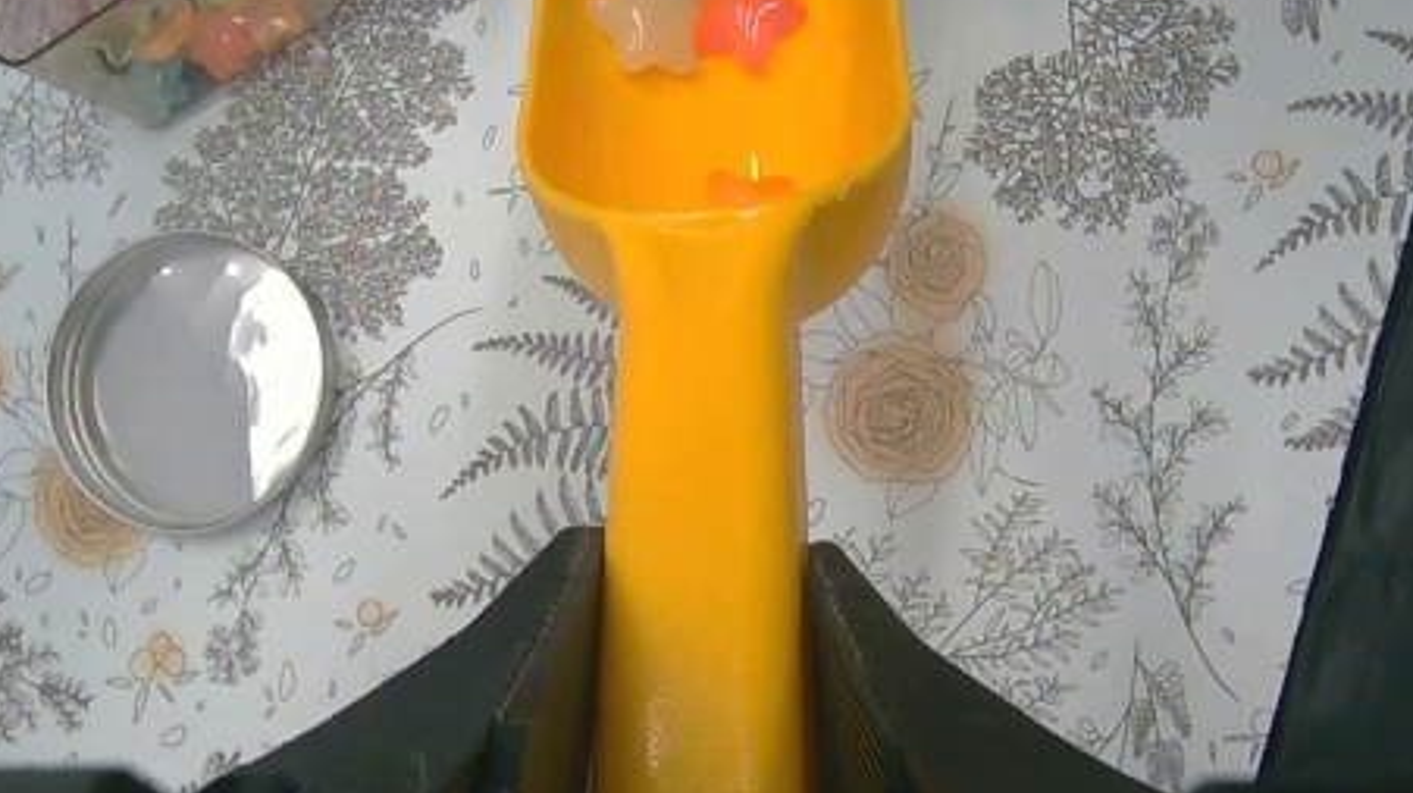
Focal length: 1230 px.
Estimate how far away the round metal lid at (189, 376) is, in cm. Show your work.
Actual size ≈ 8.8 cm
Endpoints: (189, 233), (189, 531)
Size in pixels = 531 - 233 = 298 px
Depth = focal length · actual size / size in pixels = 1230 · 8.8 / 298 = 36.3 cm
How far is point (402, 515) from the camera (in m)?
0.350
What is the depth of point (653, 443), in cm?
13.8
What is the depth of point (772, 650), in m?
0.124
